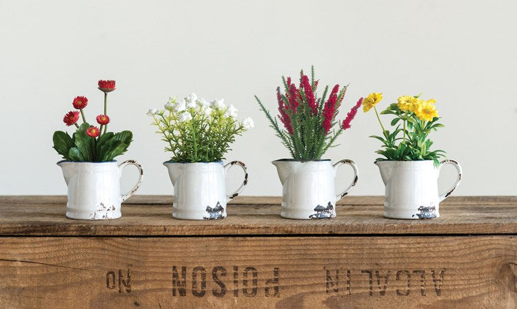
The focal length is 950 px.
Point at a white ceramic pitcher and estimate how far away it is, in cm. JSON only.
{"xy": [310, 188], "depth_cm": 125.6}
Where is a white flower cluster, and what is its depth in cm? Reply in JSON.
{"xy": [202, 108], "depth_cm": 127.4}
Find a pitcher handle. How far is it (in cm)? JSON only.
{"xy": [457, 179], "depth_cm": 131.1}
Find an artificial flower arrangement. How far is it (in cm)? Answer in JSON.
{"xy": [309, 146], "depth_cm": 126.4}
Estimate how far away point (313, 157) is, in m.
1.27
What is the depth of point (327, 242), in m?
1.21
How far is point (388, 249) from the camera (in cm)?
121.2
